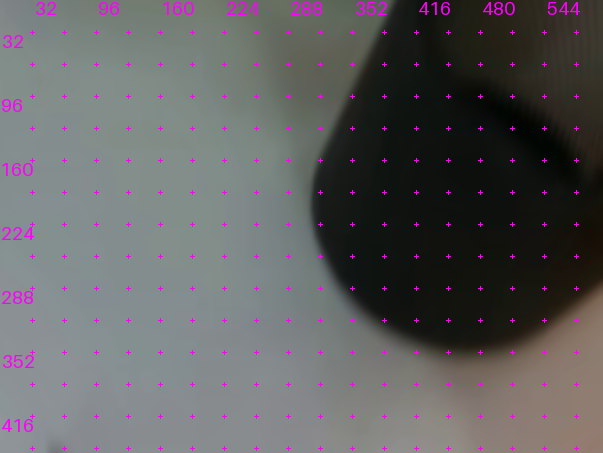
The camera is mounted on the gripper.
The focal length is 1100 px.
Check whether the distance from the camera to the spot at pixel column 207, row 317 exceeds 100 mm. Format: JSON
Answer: {"estimate": true}
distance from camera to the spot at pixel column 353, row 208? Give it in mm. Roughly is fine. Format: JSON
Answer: {"estimate_mm": 268}
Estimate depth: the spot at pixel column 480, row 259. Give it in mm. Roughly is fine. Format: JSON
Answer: {"estimate_mm": 249}
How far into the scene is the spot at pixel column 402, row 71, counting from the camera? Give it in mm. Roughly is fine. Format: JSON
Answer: {"estimate_mm": 220}
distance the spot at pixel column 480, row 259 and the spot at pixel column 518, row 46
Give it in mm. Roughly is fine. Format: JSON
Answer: {"estimate_mm": 65}
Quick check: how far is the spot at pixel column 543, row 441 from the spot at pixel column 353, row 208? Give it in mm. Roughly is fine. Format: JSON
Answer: {"estimate_mm": 84}
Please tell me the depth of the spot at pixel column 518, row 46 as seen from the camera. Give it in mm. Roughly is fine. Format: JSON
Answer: {"estimate_mm": 283}
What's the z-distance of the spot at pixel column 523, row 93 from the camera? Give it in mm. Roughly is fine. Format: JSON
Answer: {"estimate_mm": 299}
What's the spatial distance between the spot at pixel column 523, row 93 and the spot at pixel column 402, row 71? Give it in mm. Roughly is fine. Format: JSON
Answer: {"estimate_mm": 88}
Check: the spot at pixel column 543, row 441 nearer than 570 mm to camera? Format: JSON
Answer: {"estimate": true}
